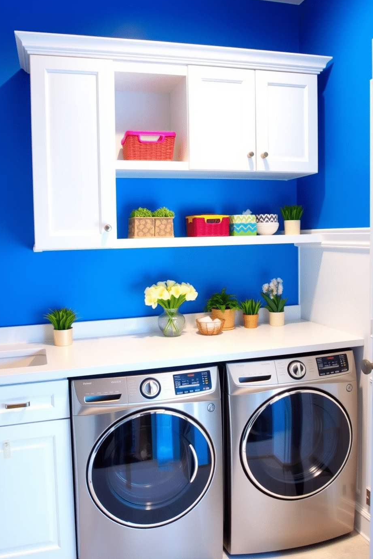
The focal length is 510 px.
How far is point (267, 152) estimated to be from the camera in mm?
2521

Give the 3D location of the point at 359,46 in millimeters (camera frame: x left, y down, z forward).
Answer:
(-806, -1088, 2371)

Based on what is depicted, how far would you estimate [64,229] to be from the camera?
227 cm

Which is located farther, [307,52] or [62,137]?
[307,52]

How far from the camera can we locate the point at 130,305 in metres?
2.72

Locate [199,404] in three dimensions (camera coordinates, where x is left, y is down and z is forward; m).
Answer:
(-0.05, 0.52, 2.12)

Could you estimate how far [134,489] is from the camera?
2087mm

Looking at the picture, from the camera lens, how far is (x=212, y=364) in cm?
228

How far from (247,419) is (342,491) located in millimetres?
632

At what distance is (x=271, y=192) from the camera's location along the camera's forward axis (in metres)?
2.92

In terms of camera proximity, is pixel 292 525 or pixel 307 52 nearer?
pixel 292 525

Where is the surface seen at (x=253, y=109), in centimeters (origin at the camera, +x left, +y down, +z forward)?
(-33, -83, 248)

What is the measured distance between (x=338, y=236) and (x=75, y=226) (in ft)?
4.25

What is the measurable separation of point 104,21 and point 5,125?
2.42 feet

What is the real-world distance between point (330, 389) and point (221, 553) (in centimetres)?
86

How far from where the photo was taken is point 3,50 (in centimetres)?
244

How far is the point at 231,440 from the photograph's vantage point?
2.18m

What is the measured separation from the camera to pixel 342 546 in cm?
235

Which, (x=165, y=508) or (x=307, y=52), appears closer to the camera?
(x=165, y=508)

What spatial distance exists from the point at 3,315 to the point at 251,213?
4.72ft

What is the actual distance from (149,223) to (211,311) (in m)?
0.65
